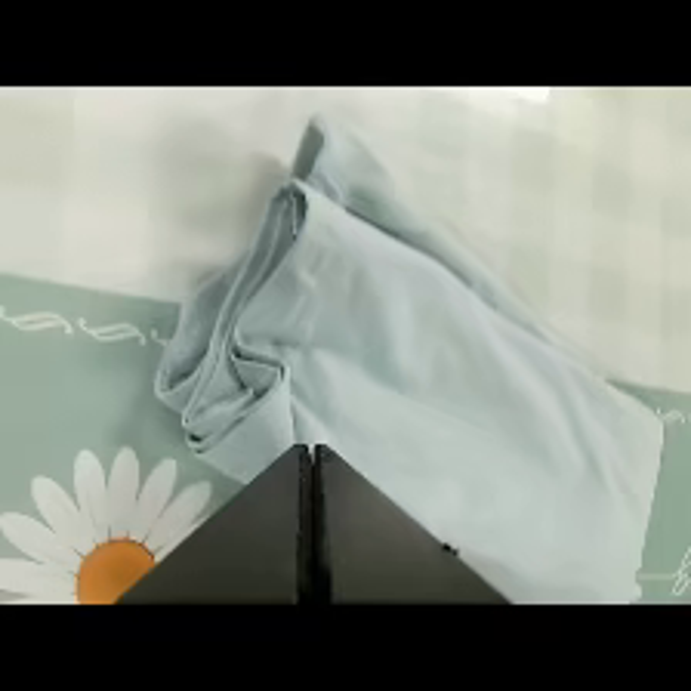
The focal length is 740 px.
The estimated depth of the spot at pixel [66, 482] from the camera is 33.3 centimeters.
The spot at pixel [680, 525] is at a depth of 53.6 centimeters.
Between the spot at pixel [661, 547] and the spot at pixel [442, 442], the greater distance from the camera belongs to the spot at pixel [661, 547].
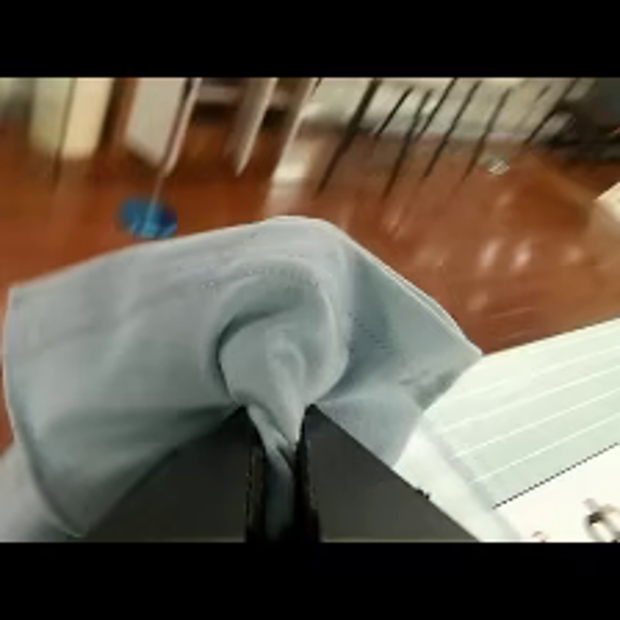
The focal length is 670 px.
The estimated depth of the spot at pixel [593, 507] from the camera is 105.9 centimeters.
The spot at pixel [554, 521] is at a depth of 100.4 centimeters.
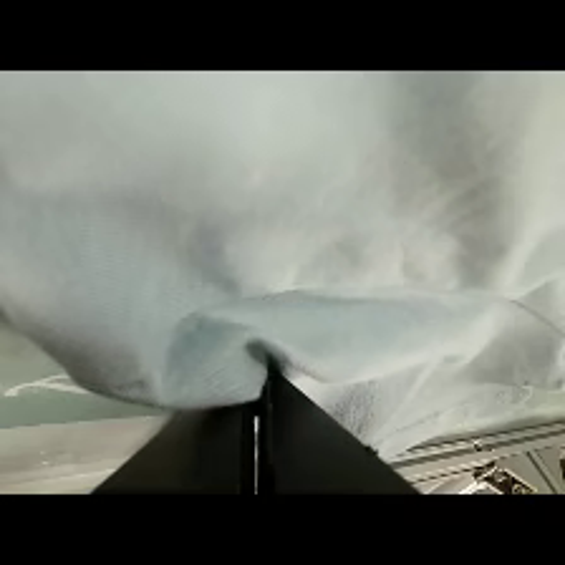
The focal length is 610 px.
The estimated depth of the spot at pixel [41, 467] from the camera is 18.2 centimeters.
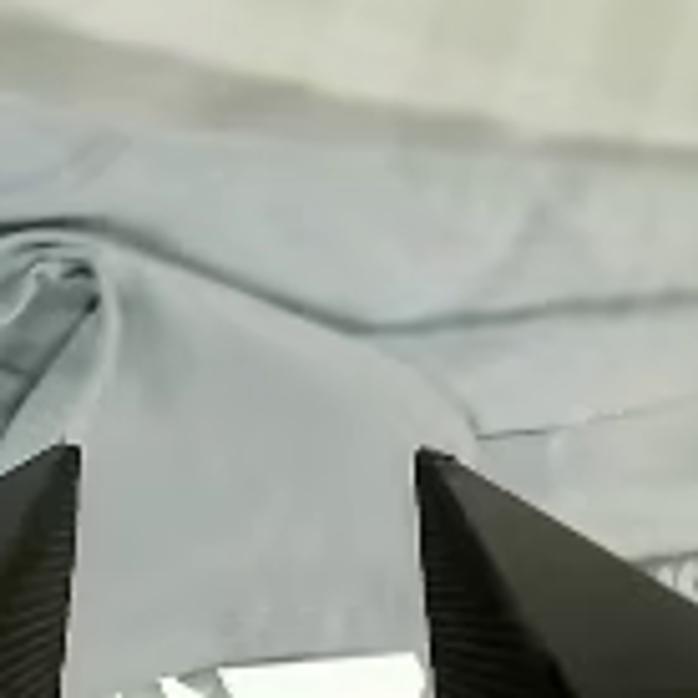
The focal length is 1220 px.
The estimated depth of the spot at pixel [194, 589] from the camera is 40.6 centimeters.
